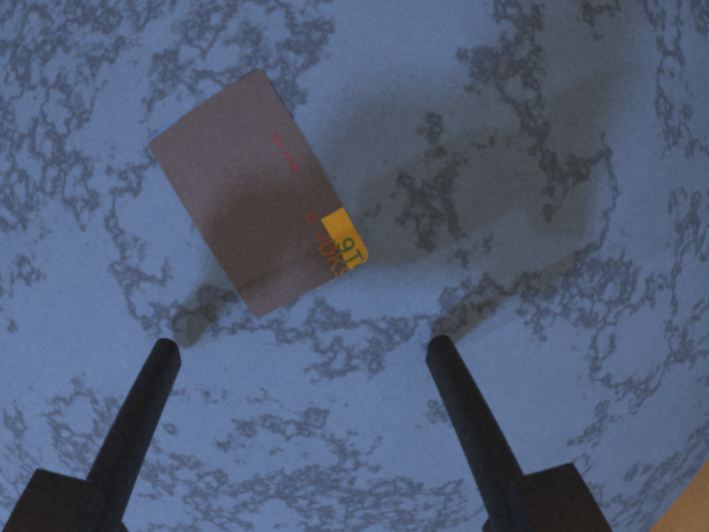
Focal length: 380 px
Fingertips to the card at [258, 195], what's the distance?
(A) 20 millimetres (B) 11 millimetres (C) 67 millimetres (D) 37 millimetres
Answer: C
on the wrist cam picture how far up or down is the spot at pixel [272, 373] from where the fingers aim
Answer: Down: 15 millimetres
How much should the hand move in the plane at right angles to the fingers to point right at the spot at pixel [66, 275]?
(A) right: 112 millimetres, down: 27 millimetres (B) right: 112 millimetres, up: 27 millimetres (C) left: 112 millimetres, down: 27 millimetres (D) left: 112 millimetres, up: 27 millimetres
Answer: D
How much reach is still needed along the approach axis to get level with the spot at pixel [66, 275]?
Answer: 17 millimetres
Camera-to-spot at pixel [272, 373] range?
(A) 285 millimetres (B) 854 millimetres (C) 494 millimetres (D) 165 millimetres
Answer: D
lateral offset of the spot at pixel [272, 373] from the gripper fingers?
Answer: Left: 14 millimetres
